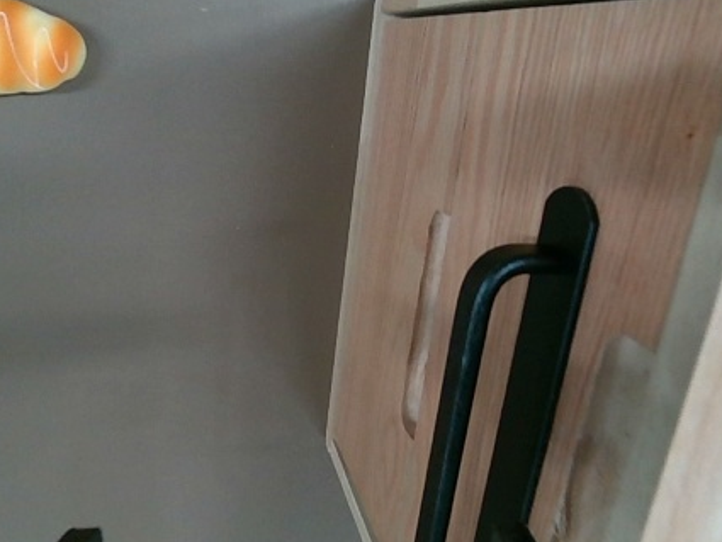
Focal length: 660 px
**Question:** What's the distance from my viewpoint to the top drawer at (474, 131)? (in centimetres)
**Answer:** Around 29.3 centimetres.

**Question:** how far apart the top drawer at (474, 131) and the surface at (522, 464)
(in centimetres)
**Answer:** Somewhere around 14.2 centimetres.

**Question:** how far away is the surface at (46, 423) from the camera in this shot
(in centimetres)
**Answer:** It's 45.9 centimetres away.

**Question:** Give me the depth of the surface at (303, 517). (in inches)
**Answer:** 21.4 inches or so.

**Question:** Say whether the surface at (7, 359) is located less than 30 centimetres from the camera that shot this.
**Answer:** No.

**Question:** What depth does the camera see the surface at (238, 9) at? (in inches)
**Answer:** Roughly 16.1 inches from the viewpoint.

